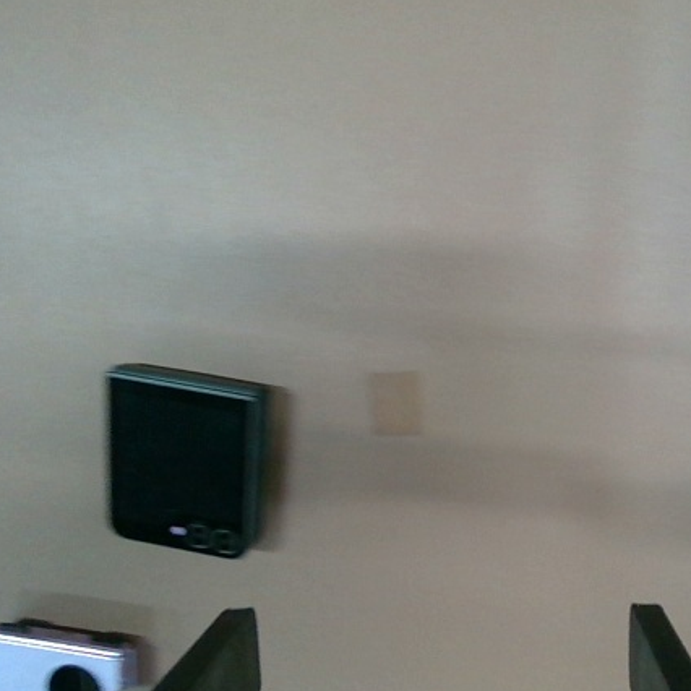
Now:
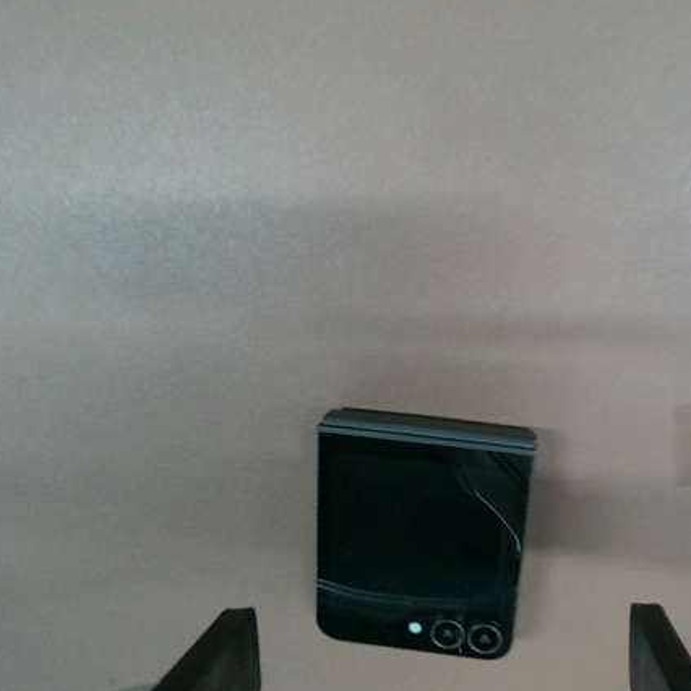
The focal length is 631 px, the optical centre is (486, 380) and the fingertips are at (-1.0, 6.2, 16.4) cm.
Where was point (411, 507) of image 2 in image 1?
[172, 436]
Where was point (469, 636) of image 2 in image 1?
[214, 539]
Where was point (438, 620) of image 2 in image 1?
[191, 524]
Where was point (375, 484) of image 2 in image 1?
[148, 417]
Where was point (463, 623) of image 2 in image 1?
[209, 528]
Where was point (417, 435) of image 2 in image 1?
[175, 382]
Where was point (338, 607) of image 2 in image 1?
[124, 512]
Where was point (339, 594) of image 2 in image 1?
[125, 502]
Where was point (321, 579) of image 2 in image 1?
[114, 490]
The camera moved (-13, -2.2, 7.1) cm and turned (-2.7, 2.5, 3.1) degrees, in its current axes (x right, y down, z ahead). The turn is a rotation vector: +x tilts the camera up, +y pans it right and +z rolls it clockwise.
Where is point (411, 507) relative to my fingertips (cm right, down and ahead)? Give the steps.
Same point in image 1: (172, 436)
Lens distortion: small
Corrected for the turn = (172, 436) rotated by (2.7, -2.5, -3.1) degrees = (141, 425)
Disparity in x = 141 − 411 = -270 px
Pixels from centre = 141 − 486 = -345 px
Depth = (focal length × move right − pixels from centre × move ahead) ÷ disparity = (631 × (-13) − (-345) × 7.1) ÷ (-270) = (-8203 − (-2449.5)) ÷ (-270) = -5753.5 ÷ (-270) = 21.3 cm
Right of the camera = (x − centre x) × depth ÷ focal length = (411 − 486) × 21.3 ÷ 631 = -2.5 cm
Down from the camera = (y − centre y) × depth ÷ focal length = (507 − 380) × 21.3 ÷ 631 = 4.3 cm
From the fingertips = (right, down, depth) − fingertips = (-2.5, 4.3, 21.3) − (-1.0, 6.2, 16.4) = (-1.5, -1.9, 4.9) cm
Between the fingers? no
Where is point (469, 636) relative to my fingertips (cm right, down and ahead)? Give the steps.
Same point in image 1: (214, 539)
Lens distortion: small
Corrected for the turn = (214, 539) rotated by (2.7, -2.5, -3.1) degrees = (192, 526)
Disparity in x = 192 − 469 = -277 px
Pixels from centre = 192 − 486 = -294 px
Depth = (focal length × move right − pixels from centre × move ahead) ÷ disparity = (631 × (-13) − (-294) × 7.1) ÷ (-277) = (-8203 − (-2087.4)) ÷ (-277) = -6115.6 ÷ (-277) = 22.1 cm
Right of the camera = (x − centre x) × depth ÷ focal length = (469 − 486) × 22.1 ÷ 631 = -0.6 cm
Down from the camera = (y − centre y) × depth ÷ focal length = (636 − 380) × 22.1 ÷ 631 = 9.0 cm
From the fingertips = (right, down, depth) − fingertips = (-0.6, 9.0, 22.1) − (-1.0, 6.2, 16.4) = (0.4, 2.8, 5.7) cm
Between the fingers? no
